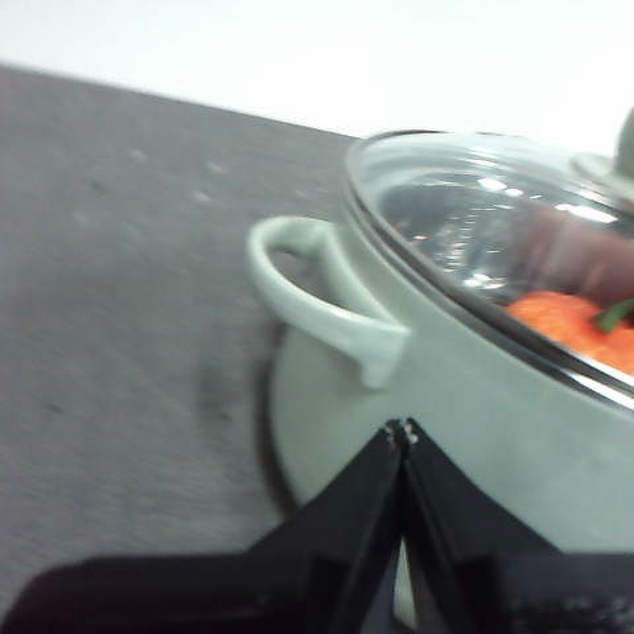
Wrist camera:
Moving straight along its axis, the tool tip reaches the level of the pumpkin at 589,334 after 14.3 cm.
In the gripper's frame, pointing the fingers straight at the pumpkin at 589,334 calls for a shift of 8.8 cm to the right and 3.3 cm down.
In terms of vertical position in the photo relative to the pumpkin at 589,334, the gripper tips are further down.
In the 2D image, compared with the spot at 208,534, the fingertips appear higher.
